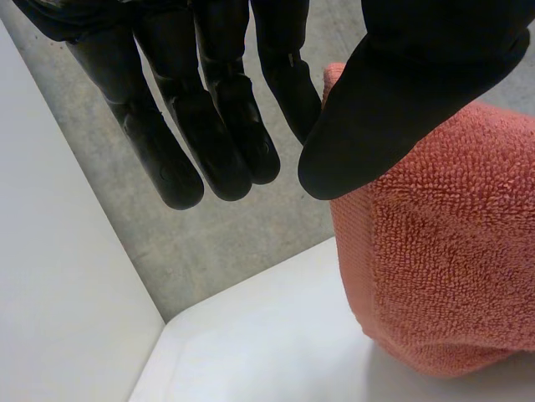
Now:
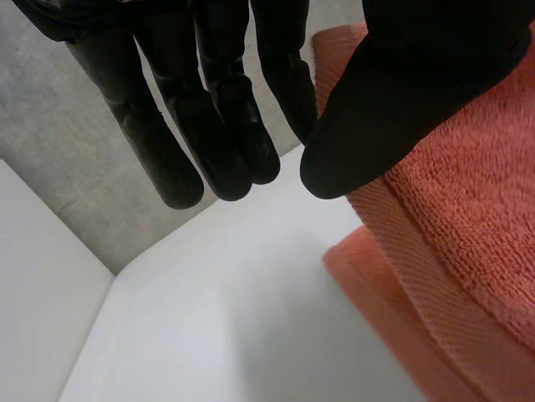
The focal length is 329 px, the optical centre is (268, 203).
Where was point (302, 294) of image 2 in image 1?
[328, 366]
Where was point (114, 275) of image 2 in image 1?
[165, 322]
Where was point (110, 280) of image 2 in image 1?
[162, 326]
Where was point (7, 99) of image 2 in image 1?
[119, 169]
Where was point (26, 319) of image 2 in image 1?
[103, 347]
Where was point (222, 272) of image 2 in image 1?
[264, 337]
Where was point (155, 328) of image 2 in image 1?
[204, 375]
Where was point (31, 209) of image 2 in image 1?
[116, 256]
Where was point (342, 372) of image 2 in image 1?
out of view
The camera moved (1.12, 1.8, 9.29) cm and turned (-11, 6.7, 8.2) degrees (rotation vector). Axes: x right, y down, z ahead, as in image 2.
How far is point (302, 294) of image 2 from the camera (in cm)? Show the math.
In image 1: (328, 366)
Lens distortion: small
Corrected for the turn = (328, 366) rotated by (11, -6.7, -8.2) degrees = (303, 285)
Disparity in y = 285 - 294 = -9 px, too small to triangulate
Estimated depth ≈ 22.9 cm
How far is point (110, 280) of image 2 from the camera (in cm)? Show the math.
In image 1: (162, 326)
Lens distortion: small
Corrected for the turn = (162, 326) rotated by (11, -6.7, -8.2) degrees = (139, 278)
Disparity in x = 139 - 110 = 29 px
Pixels from centre = 139 - 268 = -129 px
Depth = (focal length * move right - pixels from centre * move ahead) / disparity = (329 * 1.12 - (-129) * 9.29) / 29 = (368.48 - (-1198.41)) / 29 = 1566.89 / 29 = 54.0 cm
